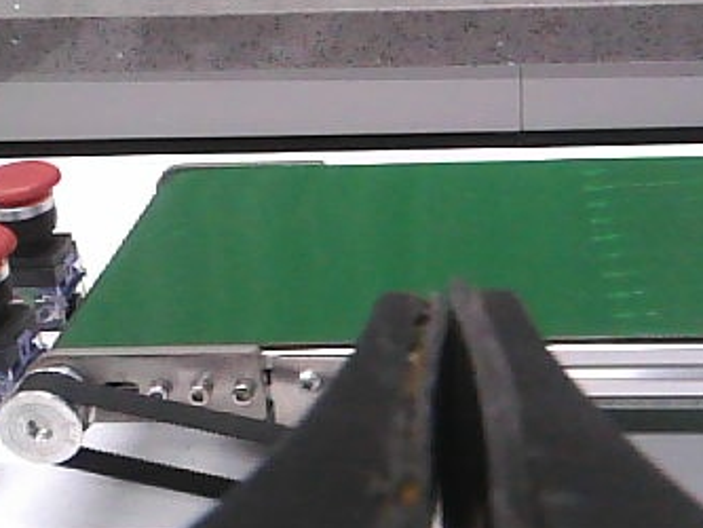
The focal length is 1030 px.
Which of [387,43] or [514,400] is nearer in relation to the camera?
[514,400]

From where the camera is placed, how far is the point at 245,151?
0.695 metres

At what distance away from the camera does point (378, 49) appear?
2.110 ft

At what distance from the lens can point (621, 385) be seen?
0.350 meters

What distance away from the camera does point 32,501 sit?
0.412m

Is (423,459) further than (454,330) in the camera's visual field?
No

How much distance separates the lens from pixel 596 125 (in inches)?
26.01

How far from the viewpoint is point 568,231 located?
0.417m

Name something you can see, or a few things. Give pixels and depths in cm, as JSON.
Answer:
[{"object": "green belt", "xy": [655, 243], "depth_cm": 40.2}]

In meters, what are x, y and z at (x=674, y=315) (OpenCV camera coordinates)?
(0.112, 0.018, 0.357)

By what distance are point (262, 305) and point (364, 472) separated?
1.010ft

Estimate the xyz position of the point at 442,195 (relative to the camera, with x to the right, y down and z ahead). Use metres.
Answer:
(0.040, -0.030, 0.455)

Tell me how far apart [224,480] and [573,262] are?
0.486 ft

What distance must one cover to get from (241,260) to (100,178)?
28.1 centimetres

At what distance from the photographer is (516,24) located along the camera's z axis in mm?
621

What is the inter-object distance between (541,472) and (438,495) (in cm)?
2.8

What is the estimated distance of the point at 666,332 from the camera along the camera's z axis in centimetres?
34.9

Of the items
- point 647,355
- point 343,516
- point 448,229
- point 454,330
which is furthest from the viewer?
point 448,229
